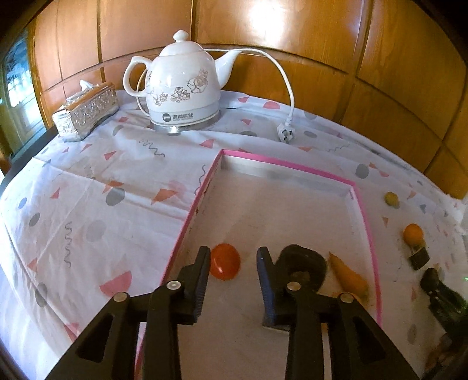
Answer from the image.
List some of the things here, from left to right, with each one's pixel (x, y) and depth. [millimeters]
white electric kettle: [183, 84], 235 mm
orange fruit: [225, 261], 131 mm
white power plug: [285, 134], 298 mm
orange carrot: [350, 281], 130 mm

